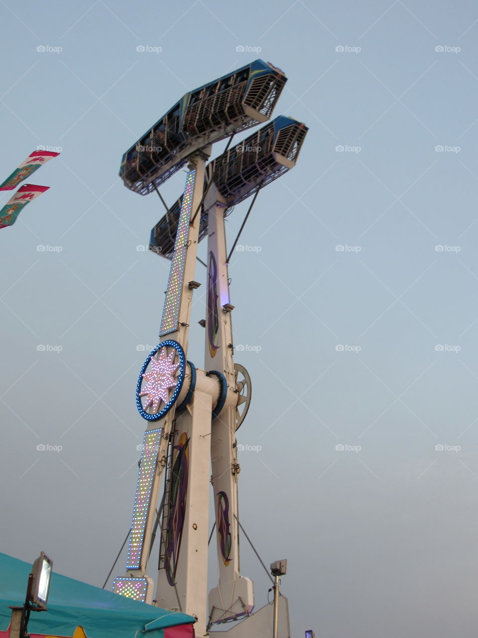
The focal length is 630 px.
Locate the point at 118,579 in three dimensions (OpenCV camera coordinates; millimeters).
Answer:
(-3639, 7888, 19156)

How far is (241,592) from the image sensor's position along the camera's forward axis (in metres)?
20.9

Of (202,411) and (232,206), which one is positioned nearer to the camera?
(202,411)

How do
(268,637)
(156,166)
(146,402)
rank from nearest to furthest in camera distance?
(268,637) → (146,402) → (156,166)

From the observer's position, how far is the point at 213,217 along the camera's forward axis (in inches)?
1075

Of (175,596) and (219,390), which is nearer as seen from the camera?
(175,596)

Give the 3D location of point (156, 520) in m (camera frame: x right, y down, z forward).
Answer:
(-2.69, 6.55, 20.64)

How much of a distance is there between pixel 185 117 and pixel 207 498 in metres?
14.3

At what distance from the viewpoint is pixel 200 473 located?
21141mm

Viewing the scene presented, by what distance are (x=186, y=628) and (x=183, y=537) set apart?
33.5ft

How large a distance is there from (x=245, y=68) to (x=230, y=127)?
218 cm

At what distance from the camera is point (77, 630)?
8.77m

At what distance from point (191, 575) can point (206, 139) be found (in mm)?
15787

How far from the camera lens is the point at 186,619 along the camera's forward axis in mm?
10125

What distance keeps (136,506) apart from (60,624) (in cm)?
1207

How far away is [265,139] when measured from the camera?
2566 cm

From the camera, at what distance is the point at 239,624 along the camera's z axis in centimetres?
1961

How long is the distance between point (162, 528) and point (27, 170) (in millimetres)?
12979

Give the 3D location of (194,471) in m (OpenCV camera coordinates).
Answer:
(-1.46, 5.06, 21.00)

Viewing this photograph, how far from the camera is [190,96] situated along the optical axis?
24688 mm

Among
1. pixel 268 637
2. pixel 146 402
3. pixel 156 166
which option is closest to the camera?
pixel 268 637

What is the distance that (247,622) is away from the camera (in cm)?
1942

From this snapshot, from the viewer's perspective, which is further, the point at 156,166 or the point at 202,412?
the point at 156,166
